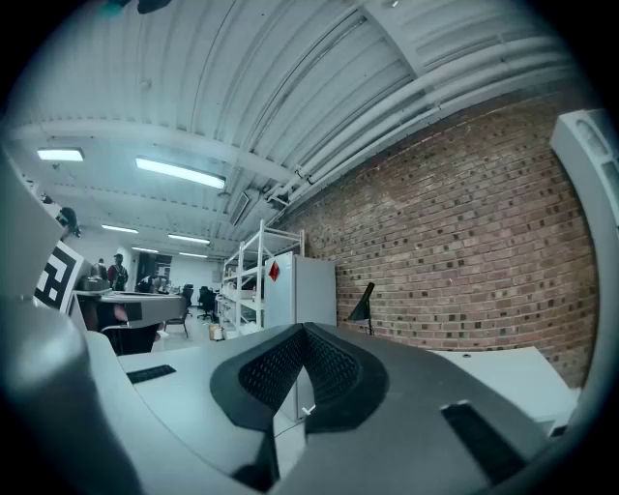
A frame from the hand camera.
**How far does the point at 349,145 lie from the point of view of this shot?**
approximately 1.22 m

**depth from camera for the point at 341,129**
approximately 1.33 m

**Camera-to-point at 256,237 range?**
approximately 1.69 m

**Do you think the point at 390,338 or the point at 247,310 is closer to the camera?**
the point at 390,338

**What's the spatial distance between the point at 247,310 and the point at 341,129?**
approximately 2.83 m

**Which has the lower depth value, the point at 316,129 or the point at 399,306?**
the point at 399,306

